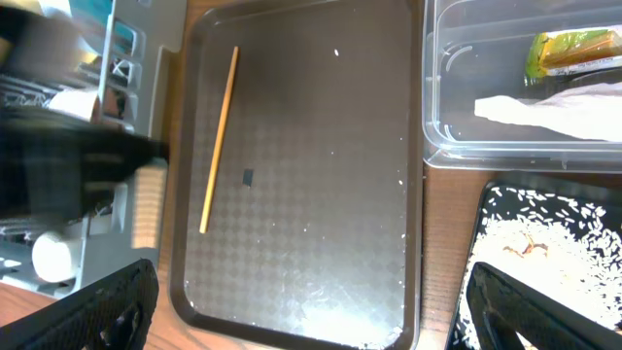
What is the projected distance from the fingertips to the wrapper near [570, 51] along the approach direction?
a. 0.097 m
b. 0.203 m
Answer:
b
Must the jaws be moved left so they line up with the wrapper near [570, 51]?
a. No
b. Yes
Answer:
a
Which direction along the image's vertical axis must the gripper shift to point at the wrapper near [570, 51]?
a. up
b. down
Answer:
a
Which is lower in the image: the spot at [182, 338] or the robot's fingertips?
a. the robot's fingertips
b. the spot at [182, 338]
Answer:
b
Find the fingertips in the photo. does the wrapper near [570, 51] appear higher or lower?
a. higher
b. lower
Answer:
a
